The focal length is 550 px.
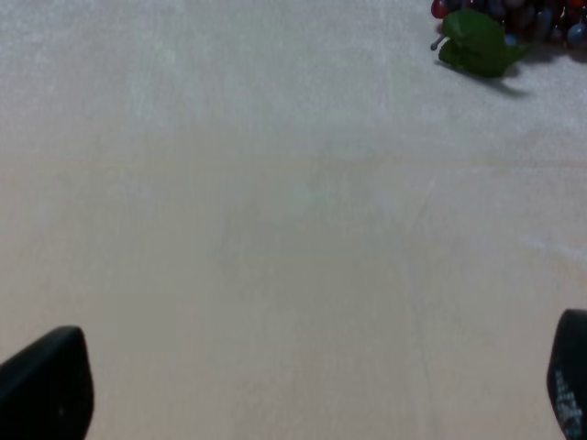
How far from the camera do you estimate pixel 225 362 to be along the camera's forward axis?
0.327m

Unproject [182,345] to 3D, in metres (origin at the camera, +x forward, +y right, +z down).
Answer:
(0.332, -0.069, 0.072)

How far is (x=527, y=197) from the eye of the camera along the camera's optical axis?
40.4 cm

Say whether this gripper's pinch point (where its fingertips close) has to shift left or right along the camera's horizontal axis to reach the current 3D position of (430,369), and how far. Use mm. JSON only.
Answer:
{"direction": "right", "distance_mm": 74}

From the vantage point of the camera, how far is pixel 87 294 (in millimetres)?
350

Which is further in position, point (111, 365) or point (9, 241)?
point (9, 241)

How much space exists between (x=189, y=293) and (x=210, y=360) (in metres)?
0.047

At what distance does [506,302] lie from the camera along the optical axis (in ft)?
1.164

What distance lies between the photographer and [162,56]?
484mm

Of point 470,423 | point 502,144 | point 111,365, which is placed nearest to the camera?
point 111,365

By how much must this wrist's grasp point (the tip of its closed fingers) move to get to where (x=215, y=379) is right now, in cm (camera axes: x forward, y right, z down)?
(19.7, -5.1, 6.0)

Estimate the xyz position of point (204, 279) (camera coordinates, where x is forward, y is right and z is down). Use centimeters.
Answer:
(35.9, -6.1, 3.6)

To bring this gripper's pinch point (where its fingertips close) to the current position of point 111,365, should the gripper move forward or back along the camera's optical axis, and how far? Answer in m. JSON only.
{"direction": "back", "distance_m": 0.024}

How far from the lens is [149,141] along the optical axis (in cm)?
42.7

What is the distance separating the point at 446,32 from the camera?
45.0cm

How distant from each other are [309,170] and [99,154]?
0.157 meters

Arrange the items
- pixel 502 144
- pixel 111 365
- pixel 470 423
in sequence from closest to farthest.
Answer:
1. pixel 111 365
2. pixel 470 423
3. pixel 502 144

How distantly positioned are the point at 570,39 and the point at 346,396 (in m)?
0.372

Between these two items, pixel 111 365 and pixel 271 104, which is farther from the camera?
pixel 271 104

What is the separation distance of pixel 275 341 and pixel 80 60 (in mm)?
306

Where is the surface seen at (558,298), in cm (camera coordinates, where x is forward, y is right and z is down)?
(35.7, 16.5, 4.8)

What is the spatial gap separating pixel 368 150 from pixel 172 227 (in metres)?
0.158

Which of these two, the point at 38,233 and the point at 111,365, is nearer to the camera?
the point at 111,365

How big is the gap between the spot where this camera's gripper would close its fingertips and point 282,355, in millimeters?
212

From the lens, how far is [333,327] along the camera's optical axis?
13.43 inches

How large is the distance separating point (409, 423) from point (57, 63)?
397 millimetres

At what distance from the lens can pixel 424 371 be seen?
12.85 inches
